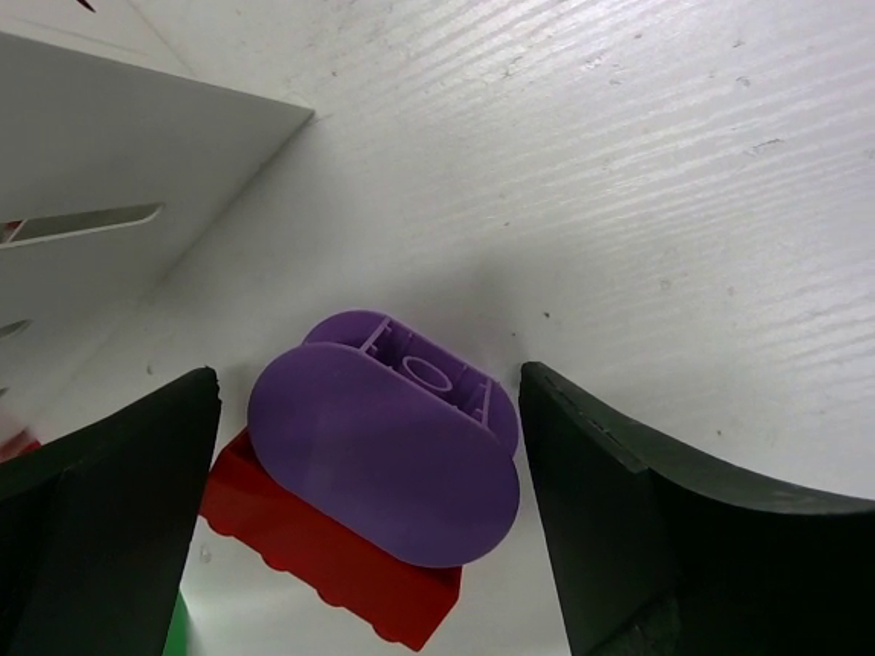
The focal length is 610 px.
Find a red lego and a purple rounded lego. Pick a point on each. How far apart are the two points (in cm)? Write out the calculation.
Red lego: pixel (326, 548), depth ≈ 13.1 cm
Purple rounded lego: pixel (387, 441), depth ≈ 11.9 cm
Gap in the image plane ≈ 2.9 cm
Depth gap = 13.1 − 11.9 = 1.2 cm
Total distance = √(gap in the image plane² + depth gap²) = √(2.9² + 1.2²) = 3.1 cm
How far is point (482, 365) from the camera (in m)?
0.153
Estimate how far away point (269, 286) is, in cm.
16.1
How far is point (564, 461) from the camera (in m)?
0.111
